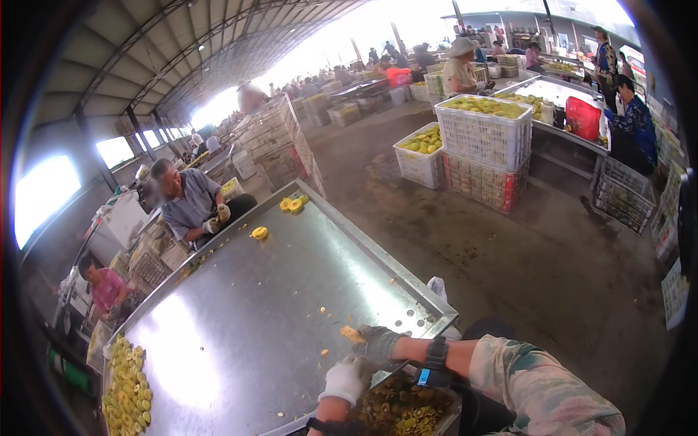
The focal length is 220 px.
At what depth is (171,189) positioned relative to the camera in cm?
95.2

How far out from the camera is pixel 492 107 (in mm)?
819

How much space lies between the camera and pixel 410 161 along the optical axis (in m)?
1.349

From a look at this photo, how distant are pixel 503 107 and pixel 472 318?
0.965 metres

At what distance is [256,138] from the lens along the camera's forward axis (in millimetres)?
1247

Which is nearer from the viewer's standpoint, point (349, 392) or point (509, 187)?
point (349, 392)

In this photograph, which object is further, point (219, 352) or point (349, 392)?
point (219, 352)

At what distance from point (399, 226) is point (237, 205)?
986 millimetres

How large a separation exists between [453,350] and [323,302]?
0.403 m

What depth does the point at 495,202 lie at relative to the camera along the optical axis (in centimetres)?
106.7

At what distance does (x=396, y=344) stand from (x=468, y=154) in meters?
1.028

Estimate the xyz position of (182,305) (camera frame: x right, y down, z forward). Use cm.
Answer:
(-84.5, 39.2, 78.5)

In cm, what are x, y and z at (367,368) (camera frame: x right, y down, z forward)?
(2.3, 28.9, 38.3)

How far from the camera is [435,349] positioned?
1.085ft

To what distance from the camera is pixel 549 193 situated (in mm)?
947

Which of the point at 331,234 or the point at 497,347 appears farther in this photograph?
the point at 331,234

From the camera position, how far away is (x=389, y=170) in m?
1.617

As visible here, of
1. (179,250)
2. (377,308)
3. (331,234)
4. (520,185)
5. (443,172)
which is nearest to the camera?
(377,308)

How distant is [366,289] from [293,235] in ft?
1.431

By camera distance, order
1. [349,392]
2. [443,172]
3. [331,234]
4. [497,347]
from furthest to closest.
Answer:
[443,172]
[331,234]
[349,392]
[497,347]

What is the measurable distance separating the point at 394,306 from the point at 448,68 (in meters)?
1.641

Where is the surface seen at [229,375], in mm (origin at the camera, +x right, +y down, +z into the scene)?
(-398, 472, 493)

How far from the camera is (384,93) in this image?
249.3 cm
